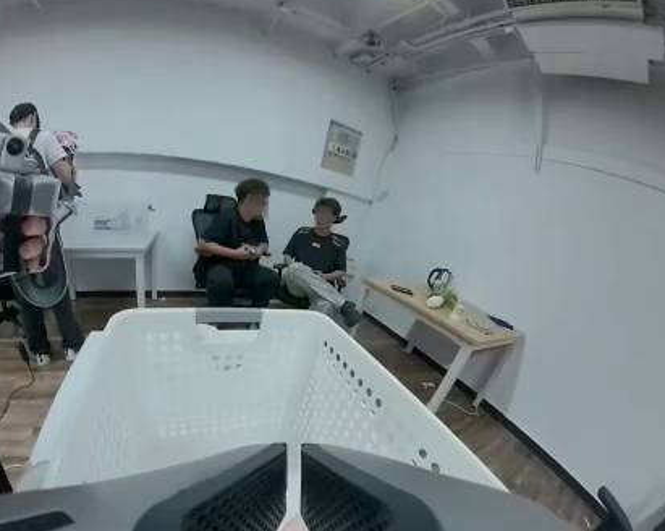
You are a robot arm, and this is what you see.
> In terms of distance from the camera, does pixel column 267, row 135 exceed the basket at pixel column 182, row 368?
yes
